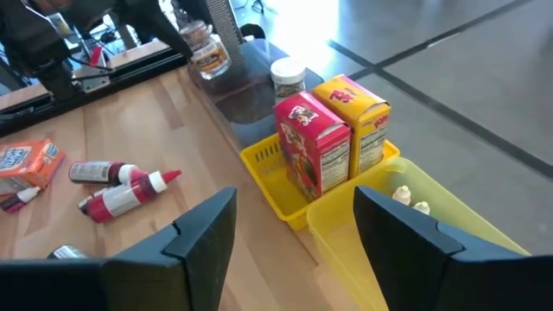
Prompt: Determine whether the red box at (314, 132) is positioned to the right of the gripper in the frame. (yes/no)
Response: Yes.

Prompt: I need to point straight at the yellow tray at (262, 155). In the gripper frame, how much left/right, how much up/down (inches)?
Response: 1.1 inches to the left, then 2.8 inches down.

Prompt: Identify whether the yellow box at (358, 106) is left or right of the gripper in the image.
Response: Right.

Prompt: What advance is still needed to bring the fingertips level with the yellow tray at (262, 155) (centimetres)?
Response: Around 23.5 centimetres.

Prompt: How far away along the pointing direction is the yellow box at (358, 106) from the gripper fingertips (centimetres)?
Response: Around 16.3 centimetres.

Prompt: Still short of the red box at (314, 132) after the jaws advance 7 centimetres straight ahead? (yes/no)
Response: Yes.

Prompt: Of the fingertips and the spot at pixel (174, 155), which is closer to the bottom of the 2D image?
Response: The fingertips.

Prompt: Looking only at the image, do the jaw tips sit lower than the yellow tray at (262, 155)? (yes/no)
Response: Yes.

